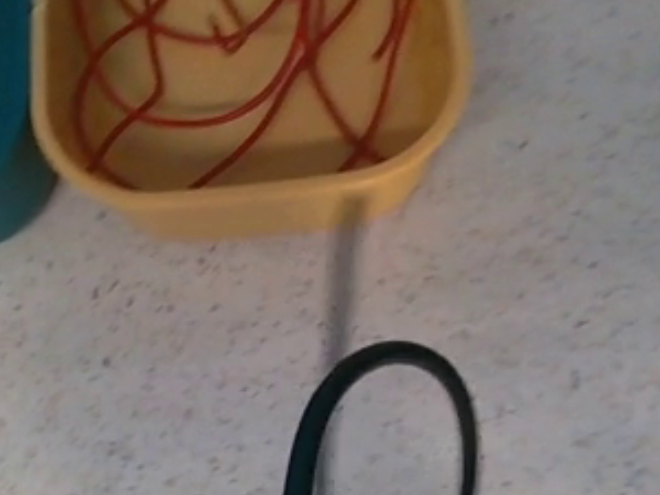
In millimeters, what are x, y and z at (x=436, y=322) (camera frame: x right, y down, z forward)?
(44, 31, 357)

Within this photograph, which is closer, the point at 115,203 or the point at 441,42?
the point at 115,203

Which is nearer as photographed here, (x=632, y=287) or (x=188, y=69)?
(x=632, y=287)

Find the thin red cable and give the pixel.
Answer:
[238,7]

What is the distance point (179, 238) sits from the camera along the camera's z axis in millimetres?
367

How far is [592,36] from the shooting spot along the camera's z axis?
406mm

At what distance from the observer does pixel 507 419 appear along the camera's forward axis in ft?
1.115

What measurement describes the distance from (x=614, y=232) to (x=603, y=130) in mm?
47

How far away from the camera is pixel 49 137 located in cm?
32.2

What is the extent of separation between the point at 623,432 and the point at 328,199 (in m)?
0.147

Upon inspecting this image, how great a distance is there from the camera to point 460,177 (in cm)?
38.1

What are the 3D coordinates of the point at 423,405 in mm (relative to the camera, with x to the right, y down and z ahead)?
(37, 64, 343)

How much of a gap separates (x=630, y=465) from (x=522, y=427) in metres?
0.043

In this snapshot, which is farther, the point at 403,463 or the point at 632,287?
the point at 632,287

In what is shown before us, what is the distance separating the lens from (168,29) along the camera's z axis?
0.410m

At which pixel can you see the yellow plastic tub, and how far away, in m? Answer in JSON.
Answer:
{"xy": [427, 150], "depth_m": 0.313}

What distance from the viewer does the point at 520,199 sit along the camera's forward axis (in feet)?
1.235

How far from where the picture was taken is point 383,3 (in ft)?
1.347

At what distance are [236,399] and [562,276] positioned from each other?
0.144 meters
